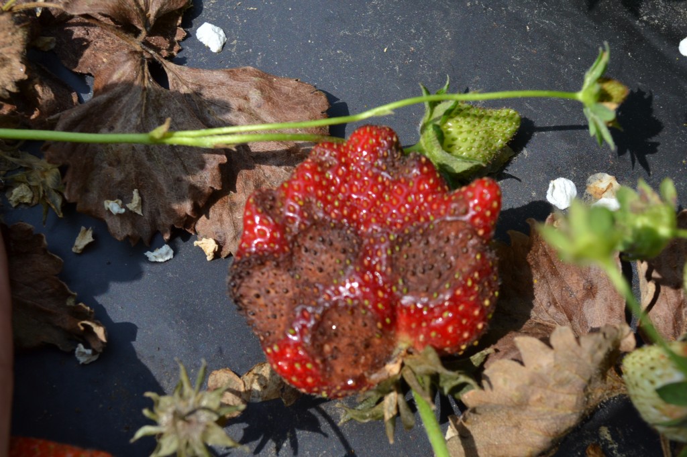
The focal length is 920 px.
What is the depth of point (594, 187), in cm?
18.1
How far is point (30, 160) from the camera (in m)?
0.172
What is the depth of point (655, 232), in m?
0.130
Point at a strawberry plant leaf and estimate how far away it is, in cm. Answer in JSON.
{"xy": [177, 165], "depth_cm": 17.1}
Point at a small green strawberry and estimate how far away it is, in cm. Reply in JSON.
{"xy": [465, 137], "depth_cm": 16.5}
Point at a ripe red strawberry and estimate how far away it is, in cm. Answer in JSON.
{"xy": [363, 263], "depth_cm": 14.7}
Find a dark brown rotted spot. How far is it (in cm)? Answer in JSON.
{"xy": [435, 257], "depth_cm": 14.6}
